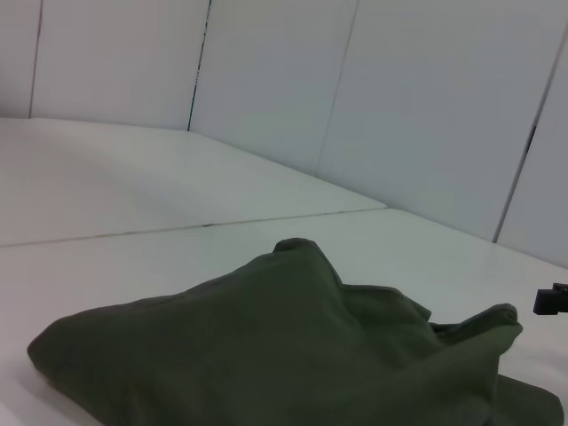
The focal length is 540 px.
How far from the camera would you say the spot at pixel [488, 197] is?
~899 mm
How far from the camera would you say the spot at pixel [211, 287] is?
~436 mm
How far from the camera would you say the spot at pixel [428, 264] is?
~692 mm
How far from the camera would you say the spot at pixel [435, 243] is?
~807 mm
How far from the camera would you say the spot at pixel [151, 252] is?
~518 mm
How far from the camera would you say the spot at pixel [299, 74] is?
~1102 mm
